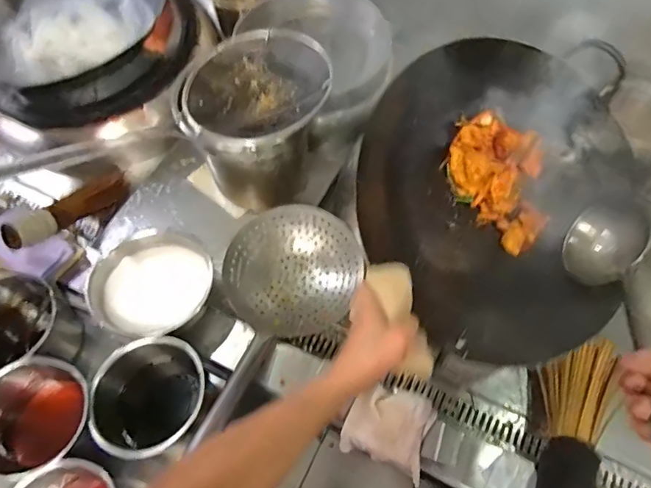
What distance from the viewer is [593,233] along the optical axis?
2.140ft

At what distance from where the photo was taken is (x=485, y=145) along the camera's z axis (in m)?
0.692

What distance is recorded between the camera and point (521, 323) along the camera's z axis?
610 millimetres

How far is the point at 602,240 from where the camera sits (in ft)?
2.109

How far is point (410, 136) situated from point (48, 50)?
79.6cm

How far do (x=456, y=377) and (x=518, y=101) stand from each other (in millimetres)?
448

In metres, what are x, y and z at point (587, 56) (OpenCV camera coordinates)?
(0.369, -0.263, 0.638)

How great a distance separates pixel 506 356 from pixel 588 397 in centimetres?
15.2

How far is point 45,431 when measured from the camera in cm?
74.5

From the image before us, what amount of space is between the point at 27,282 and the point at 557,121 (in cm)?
86.0

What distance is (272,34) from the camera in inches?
31.43

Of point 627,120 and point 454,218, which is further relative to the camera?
point 627,120

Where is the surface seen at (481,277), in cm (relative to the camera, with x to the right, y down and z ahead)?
(24.1, 5.2, 69.8)

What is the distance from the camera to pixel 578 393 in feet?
2.115

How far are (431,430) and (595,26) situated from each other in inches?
25.32

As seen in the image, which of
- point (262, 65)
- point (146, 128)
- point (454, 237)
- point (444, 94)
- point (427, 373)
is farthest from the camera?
point (146, 128)

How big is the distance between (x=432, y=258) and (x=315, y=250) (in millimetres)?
246

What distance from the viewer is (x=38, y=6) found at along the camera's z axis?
3.348ft

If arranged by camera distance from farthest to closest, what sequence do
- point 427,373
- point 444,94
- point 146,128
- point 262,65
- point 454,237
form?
point 146,128 → point 262,65 → point 454,237 → point 444,94 → point 427,373

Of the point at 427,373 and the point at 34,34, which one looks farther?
the point at 34,34

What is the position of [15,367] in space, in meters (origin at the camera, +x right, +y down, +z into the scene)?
(-0.431, 0.174, 0.667)

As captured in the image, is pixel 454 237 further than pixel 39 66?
No

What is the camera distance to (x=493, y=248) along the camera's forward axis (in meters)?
0.718
